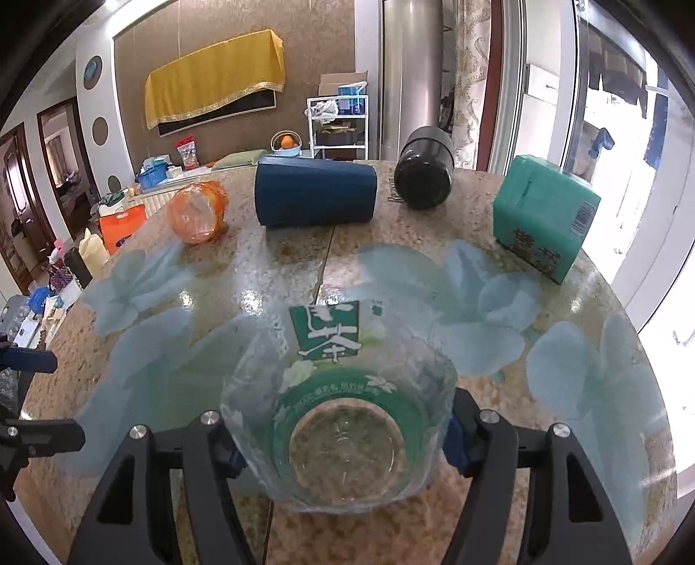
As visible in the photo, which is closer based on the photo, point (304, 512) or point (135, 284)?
point (304, 512)

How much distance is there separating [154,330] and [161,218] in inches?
10.04

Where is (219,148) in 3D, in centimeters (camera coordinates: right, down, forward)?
(-100.8, -113.6, 164.7)

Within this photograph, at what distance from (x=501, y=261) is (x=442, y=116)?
1.576m

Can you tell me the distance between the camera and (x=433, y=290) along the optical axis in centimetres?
19.9

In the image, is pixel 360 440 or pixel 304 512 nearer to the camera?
pixel 304 512

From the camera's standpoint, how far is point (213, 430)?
66 mm

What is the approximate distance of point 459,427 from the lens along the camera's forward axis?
70 mm

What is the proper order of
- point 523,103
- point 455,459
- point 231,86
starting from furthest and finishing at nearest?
point 231,86 > point 523,103 > point 455,459

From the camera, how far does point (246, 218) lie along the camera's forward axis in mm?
293

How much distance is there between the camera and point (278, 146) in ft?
4.946

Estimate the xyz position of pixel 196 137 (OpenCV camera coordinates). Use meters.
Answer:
(-1.209, -1.240, 1.558)

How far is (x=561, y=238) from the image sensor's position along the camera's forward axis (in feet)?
0.532

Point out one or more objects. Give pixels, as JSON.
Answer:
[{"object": "table", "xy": [627, 463]}, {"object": "clear cup", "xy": [342, 417]}]

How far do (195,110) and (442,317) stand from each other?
2.153 m

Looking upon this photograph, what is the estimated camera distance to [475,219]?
0.925 feet

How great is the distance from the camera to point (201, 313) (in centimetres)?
18.7

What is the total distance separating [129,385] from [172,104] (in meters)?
2.217
